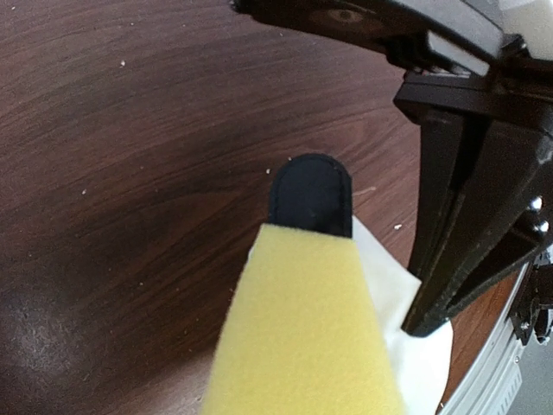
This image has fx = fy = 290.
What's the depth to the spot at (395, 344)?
approximately 9.2 cm
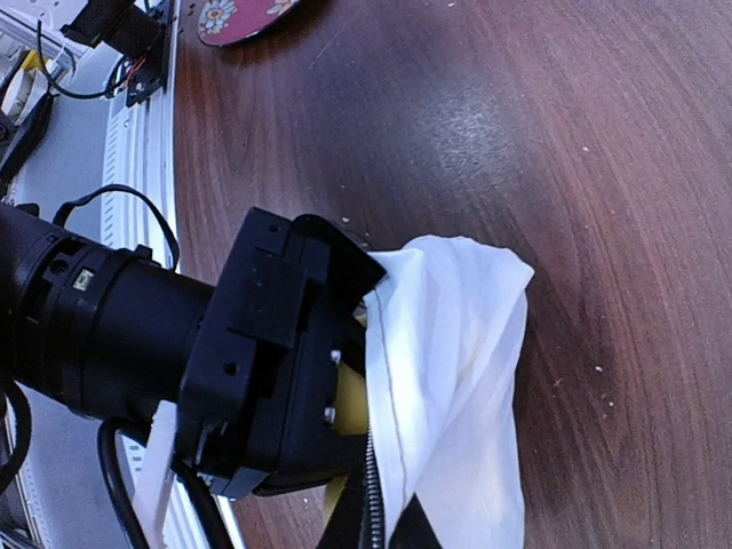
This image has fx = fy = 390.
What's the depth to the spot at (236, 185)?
approximately 29.6 cm
